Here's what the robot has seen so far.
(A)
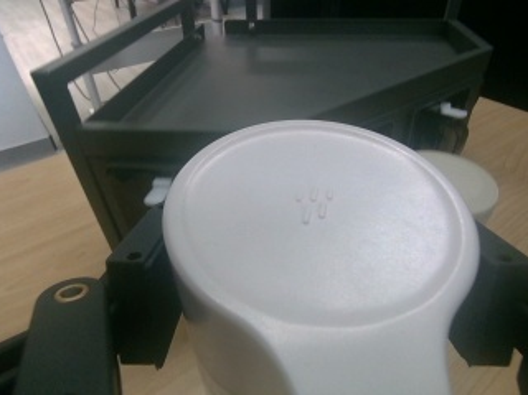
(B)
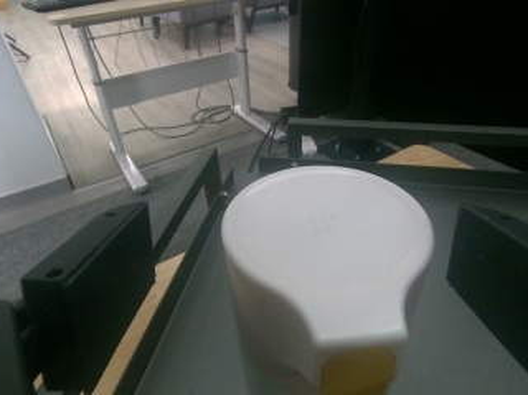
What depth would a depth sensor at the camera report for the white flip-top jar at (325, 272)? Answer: From the lens, the white flip-top jar at (325, 272) is about 3.3 inches away.
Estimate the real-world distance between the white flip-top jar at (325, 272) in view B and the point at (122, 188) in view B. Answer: The direct distance between the white flip-top jar at (325, 272) in view B and the point at (122, 188) in view B works out to 70.0 inches.
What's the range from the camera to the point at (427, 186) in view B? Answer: From where the picture was taken, the point at (427, 186) in view B is about 12.3 inches away.
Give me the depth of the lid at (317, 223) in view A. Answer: The depth of the lid at (317, 223) in view A is 2.8 inches.
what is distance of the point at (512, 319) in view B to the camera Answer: The point at (512, 319) in view B sits 3.0 inches from the camera.
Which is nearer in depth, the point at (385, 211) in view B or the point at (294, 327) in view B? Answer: Depth-wise, of the point at (385, 211) in view B and the point at (294, 327) in view B, the nearer is the point at (294, 327) in view B.
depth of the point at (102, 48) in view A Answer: The point at (102, 48) in view A lies at roughly 8.4 inches from the camera.
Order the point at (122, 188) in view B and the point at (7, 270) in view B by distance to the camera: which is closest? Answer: Of the point at (122, 188) in view B and the point at (7, 270) in view B, the shallower in depth is the point at (7, 270) in view B.
